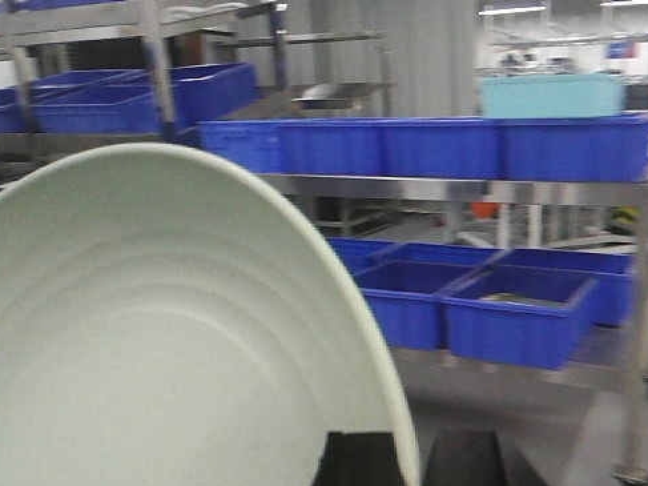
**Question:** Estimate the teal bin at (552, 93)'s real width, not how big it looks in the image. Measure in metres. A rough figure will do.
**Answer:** 0.10 m

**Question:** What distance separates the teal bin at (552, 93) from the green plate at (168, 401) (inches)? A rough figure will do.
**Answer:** 58 in

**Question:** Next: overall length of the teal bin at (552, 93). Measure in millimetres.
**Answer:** 330 mm

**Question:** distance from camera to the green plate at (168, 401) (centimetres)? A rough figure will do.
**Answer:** 15 cm

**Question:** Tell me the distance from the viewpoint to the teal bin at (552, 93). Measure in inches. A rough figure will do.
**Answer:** 59 in

